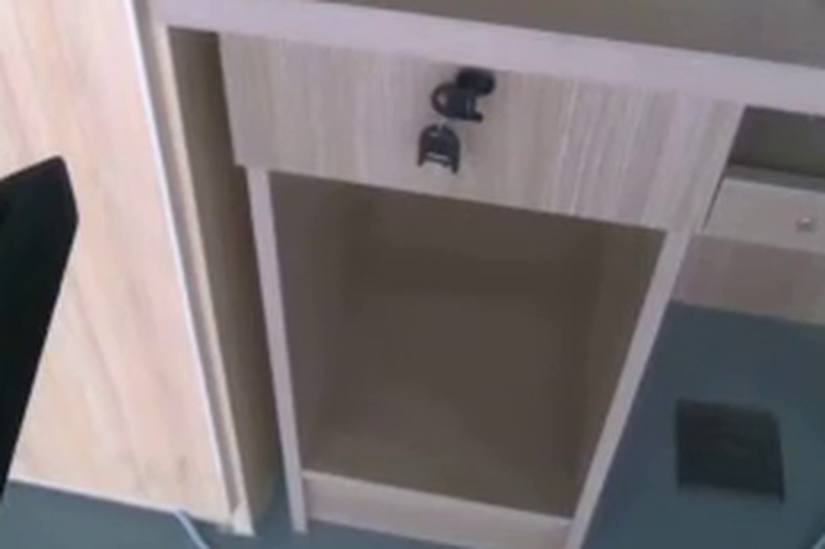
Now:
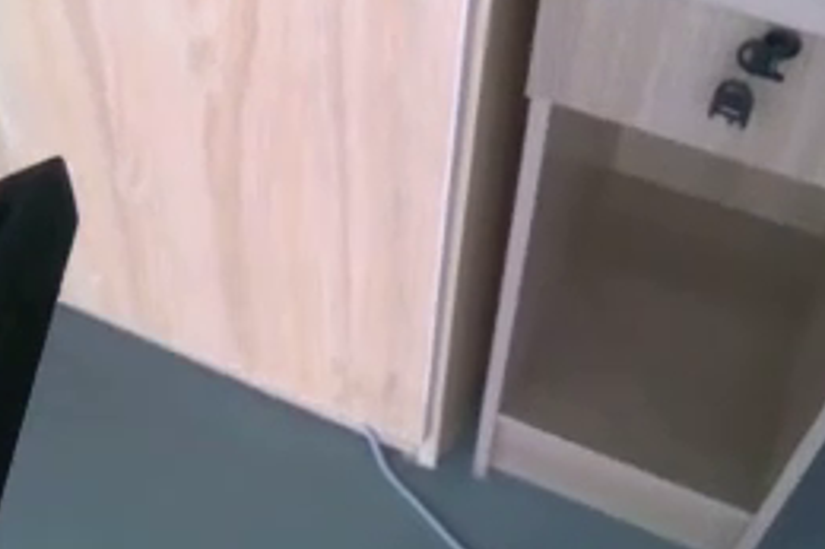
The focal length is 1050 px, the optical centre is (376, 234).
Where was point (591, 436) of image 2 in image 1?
[401, 472]
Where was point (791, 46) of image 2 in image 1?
[484, 85]
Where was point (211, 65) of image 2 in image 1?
out of view
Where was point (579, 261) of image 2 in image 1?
[364, 291]
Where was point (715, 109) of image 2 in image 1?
[424, 156]
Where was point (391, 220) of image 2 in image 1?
[135, 309]
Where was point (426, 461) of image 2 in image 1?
[243, 529]
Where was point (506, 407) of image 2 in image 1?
[308, 464]
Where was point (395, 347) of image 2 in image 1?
[176, 430]
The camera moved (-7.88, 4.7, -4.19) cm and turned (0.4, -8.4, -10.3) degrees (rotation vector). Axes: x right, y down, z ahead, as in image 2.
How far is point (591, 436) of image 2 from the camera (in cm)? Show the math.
Match in image 1: (401, 472)
Lens distortion: small
With the camera's turn undone = (401, 472) rotated by (-0.4, 8.4, 10.3) degrees = (511, 497)
Disparity in x = 511 - 591 = -80 px
Pixels from centre = 511 - 376 = 135 px
Depth = (focal length * move right - pixels from centre * move ahead) / disparity = (1050 * (-7.88) - 135 * (-4.19)) / (-80) = (-8274 - (-565.65)) / (-80) = -7708.35 / (-80) = 96.4 cm
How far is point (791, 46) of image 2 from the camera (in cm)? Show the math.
Match in image 1: (484, 85)
Lens distortion: small
With the camera's turn undone = (484, 85) rotated by (-0.4, 8.4, 10.3) degrees = (667, 125)
Disparity in x = 667 - 791 = -124 px
Pixels from centre = 667 - 376 = 291 px
Depth = (focal length * move right - pixels from centre * move ahead) / disparity = (1050 * (-7.88) - 291 * (-4.19)) / (-124) = (-8274 - (-1219.29)) / (-124) = -7054.71 / (-124) = 56.9 cm
